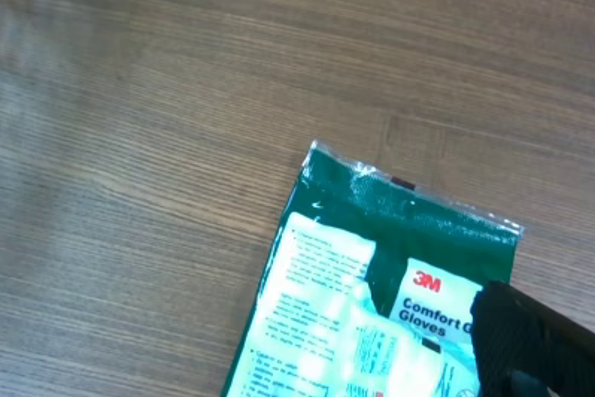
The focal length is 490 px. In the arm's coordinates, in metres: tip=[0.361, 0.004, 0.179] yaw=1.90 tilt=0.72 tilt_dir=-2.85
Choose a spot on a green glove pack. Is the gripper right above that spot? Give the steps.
Green glove pack: at (385, 257)
Going straight down, the gripper lands at: (214, 284)
Gap right in the image ~ 0.096 m
Gap up in the image ~ 0.016 m
Image right, in the arm's axes = (cos(yaw), sin(yaw)) = (cos(1.90), sin(1.90)) = (-0.323, 0.946)
Image up, in the arm's axes = (-sin(yaw), cos(yaw)) = (-0.946, -0.323)
Move = gap right * image right + gap up * image up = 0.096 * (-0.323, 0.946) + 0.016 * (-0.946, -0.323) = (-0.046, 0.086) m
New position = tip + move = (0.361, 0.004) + (-0.046, 0.086) = (0.315, 0.090) m
Distance to move = sqrt((-0.046)**2 + 0.086**2) = 0.098 m
Lined up (within 0.02 m)? 0.098 >= 0.02, so no
